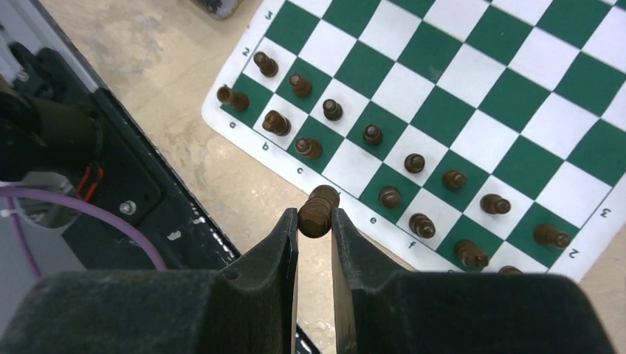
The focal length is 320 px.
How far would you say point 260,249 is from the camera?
9.5cm

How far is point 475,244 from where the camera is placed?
24.0 cm

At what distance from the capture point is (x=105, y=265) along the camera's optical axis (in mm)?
308

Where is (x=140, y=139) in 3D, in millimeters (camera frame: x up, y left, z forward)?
(41, 171, 306)

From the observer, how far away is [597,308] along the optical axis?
23.4 centimetres

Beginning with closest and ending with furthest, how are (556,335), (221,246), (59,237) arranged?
(556,335) → (221,246) → (59,237)

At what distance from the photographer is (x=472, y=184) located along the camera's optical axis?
0.25 m

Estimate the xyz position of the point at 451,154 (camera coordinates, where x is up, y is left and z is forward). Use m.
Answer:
(0.022, -0.105, 0.253)

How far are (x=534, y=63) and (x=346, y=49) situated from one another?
14.4cm

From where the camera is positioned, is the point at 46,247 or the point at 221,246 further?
the point at 46,247

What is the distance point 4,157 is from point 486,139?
0.35m

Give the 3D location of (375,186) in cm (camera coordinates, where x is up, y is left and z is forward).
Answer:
(-0.3, -4.6, 26.5)

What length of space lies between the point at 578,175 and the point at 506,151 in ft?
0.17

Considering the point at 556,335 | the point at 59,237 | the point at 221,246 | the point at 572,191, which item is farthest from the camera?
the point at 59,237

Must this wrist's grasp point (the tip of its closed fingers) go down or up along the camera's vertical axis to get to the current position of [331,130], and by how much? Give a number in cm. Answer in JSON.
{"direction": "up", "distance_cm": 5.9}

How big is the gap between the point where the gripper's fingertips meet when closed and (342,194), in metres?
0.12

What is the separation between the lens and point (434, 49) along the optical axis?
254mm

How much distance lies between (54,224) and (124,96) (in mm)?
148

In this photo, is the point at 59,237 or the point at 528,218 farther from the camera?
the point at 59,237

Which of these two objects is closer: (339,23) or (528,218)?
(528,218)

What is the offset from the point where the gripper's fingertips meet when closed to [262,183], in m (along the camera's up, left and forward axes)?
(0.014, 0.049, 0.135)

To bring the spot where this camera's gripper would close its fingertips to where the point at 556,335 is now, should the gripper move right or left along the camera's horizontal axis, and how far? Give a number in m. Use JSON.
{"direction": "right", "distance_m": 0.024}

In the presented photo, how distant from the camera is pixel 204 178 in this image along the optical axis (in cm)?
29.6

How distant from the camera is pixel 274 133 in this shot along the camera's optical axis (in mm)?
264

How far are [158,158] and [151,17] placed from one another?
13.6 centimetres

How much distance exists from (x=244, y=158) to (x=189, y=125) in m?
0.06

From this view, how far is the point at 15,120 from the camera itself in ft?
0.70
